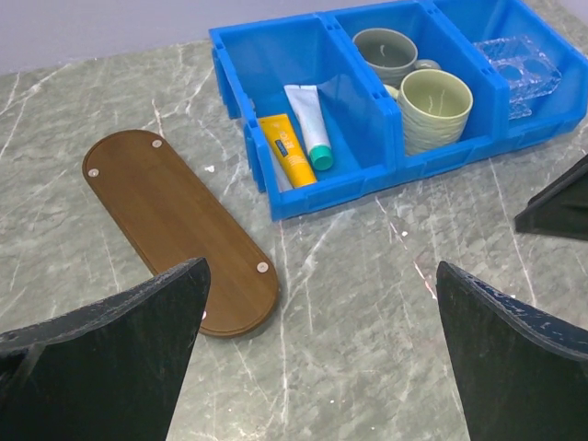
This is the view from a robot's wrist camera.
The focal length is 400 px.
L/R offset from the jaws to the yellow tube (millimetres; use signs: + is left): 83
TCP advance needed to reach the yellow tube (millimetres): 362
